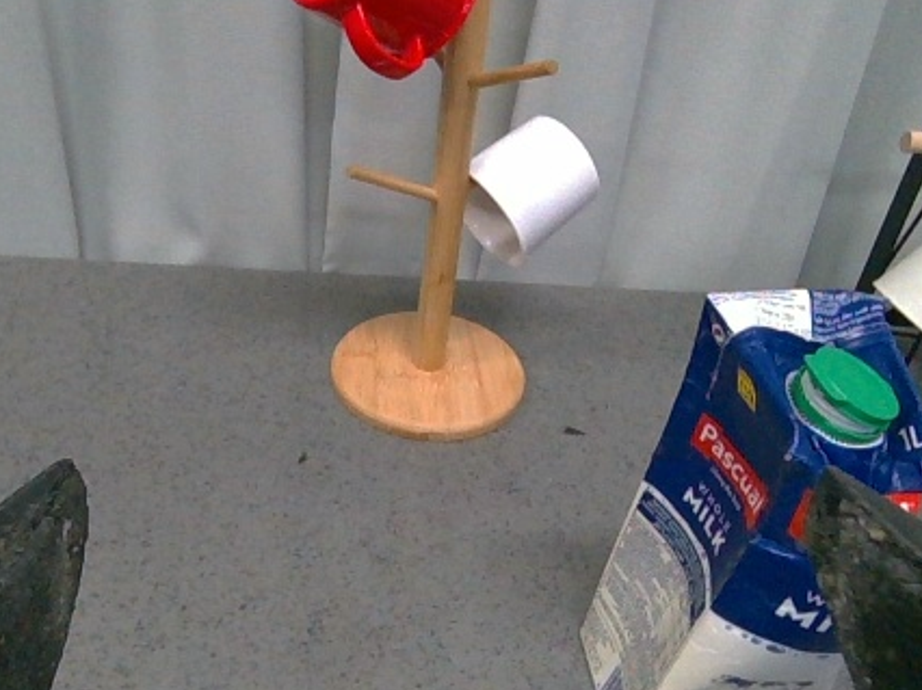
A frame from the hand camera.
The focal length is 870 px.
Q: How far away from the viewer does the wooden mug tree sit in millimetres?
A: 570 millimeters
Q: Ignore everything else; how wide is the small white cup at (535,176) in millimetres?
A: 61 millimeters
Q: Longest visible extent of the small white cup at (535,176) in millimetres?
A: 86 millimeters
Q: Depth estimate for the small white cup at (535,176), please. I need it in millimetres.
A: 498 millimeters
